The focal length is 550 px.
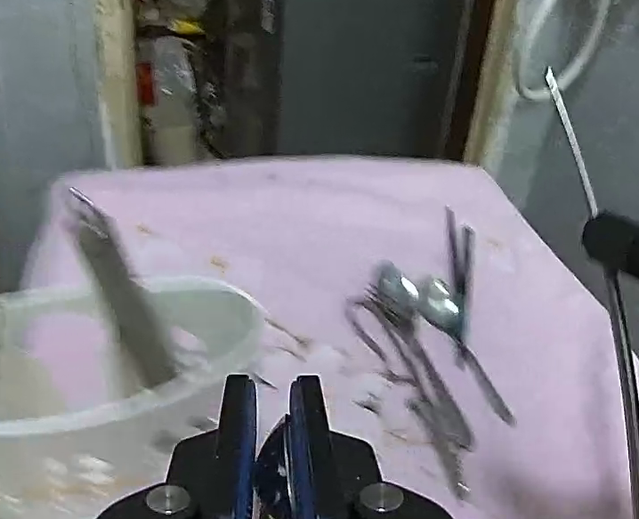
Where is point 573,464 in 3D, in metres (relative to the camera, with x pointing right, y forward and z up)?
(0.175, 0.324, -0.138)

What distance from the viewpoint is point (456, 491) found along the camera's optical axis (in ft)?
1.00

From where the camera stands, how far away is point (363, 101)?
1307mm

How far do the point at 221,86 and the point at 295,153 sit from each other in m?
0.56

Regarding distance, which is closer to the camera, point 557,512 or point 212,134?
point 557,512

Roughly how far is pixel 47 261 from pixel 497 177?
0.92 m

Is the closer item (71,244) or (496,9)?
(71,244)

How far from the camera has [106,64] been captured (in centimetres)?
73.6

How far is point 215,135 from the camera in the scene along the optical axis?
184.3 cm

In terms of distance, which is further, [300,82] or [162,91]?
[162,91]

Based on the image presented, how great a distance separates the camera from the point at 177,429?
8.42 inches

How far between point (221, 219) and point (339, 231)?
106mm

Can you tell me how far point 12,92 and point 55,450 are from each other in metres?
0.70

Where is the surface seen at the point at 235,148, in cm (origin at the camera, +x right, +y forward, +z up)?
(-26.7, 171.3, 35.6)

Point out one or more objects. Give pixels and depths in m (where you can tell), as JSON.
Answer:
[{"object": "hose", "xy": [583, 63], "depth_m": 0.849}, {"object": "steel handle", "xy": [124, 300], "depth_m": 0.226}, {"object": "white utensil caddy", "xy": [48, 433], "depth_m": 0.182}, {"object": "pink tablecloth", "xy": [546, 433], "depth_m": 0.343}, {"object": "steel spoon", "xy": [277, 491]}]

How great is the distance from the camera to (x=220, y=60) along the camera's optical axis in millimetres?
1669

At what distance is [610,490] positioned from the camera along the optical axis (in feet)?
1.01

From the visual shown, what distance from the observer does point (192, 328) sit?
0.26 m
